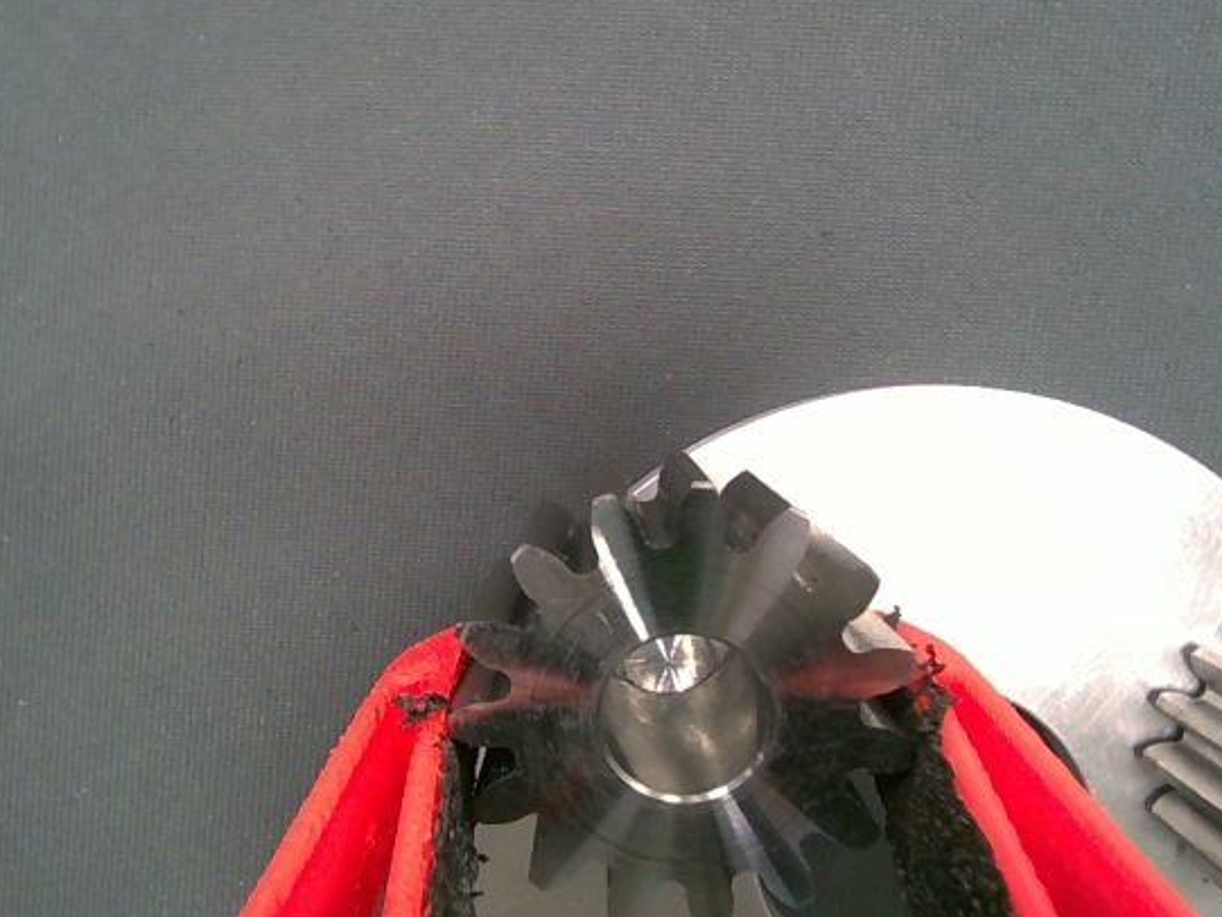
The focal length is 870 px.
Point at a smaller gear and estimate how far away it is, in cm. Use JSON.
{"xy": [696, 685], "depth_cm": 8.1}
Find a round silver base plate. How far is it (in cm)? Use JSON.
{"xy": [1037, 531], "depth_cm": 12.5}
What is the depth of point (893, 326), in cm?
13.2
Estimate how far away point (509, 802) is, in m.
0.077
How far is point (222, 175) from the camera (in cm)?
13.4
